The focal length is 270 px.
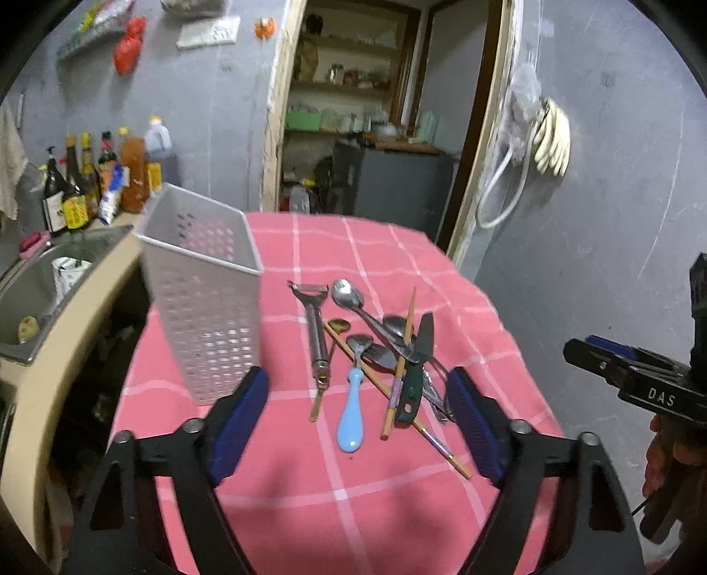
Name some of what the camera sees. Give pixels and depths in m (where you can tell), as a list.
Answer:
- blue-handled spoon (351,424): 0.218 m
- pink checked tablecloth (363,495): 0.171 m
- green-handled knife (413,380): 0.258 m
- sink (39,283)
- steel peeler (317,335): 0.288 m
- doorway (379,132): 1.258 m

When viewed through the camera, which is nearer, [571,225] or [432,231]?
[571,225]

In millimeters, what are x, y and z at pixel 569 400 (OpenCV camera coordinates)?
(648, 307, 585)

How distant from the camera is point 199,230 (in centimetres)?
21.6

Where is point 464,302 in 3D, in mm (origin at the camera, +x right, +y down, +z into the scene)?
(175, 7, 411)

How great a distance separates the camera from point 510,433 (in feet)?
0.220

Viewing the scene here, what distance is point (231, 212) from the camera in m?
0.225

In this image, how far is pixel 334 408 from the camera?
9.27 inches

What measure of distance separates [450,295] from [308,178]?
177.1cm

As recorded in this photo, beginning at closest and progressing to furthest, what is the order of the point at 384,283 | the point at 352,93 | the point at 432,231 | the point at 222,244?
the point at 222,244, the point at 384,283, the point at 432,231, the point at 352,93

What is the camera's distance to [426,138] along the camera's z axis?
135.7cm

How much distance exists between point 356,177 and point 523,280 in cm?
80.8

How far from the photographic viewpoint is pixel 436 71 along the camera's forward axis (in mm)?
1196

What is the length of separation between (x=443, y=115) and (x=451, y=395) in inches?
64.32

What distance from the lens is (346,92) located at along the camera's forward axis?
158.5 cm

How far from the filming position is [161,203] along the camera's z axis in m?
0.163

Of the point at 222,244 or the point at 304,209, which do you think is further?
the point at 304,209

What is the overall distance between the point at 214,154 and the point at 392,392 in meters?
0.743
